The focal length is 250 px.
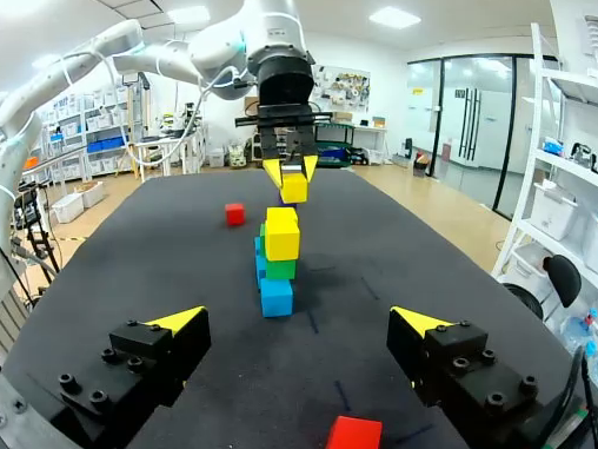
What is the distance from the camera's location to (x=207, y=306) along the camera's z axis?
0.250 meters

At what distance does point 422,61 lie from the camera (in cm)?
363.1

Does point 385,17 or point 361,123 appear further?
point 361,123

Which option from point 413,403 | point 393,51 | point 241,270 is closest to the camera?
point 413,403

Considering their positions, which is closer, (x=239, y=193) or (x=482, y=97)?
(x=239, y=193)

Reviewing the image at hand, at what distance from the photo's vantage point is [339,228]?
0.436m

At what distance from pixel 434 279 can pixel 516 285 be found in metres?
1.009

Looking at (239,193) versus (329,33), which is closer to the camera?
(239,193)

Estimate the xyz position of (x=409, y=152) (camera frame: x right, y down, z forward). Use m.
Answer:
(2.211, -1.458, 4.539)

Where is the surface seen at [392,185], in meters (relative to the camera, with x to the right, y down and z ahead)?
(1.322, -0.553, 3.332)

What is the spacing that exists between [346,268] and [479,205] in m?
3.541

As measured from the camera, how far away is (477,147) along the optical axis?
297.1 centimetres

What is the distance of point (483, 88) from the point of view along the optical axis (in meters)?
2.539

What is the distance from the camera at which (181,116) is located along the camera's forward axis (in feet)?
6.355

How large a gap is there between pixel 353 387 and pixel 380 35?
4994 millimetres

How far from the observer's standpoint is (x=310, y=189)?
0.623 meters

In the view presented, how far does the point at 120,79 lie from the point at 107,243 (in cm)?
457.0

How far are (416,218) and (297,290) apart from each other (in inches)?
13.22

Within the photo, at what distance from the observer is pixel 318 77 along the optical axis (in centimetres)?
389.8

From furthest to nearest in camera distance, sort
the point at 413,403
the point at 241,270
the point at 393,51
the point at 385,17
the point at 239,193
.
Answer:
the point at 393,51
the point at 385,17
the point at 239,193
the point at 241,270
the point at 413,403

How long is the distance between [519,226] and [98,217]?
143.21 inches

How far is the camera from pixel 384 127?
4397mm

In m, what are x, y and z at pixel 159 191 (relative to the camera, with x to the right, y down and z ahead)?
(-0.370, -0.087, 0.583)
